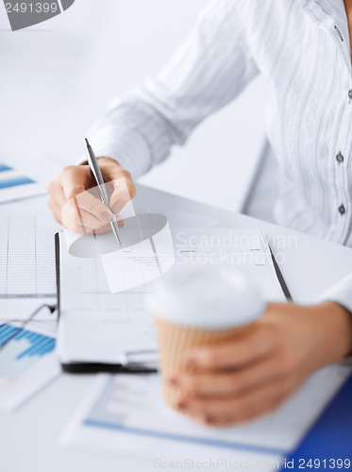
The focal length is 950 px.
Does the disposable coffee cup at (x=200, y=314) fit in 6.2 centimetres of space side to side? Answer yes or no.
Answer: no
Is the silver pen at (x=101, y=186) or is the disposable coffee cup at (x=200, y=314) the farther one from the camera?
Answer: the silver pen
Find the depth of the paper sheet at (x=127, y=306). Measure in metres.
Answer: 0.897 metres
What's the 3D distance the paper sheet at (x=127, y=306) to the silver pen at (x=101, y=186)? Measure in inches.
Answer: 7.8 inches
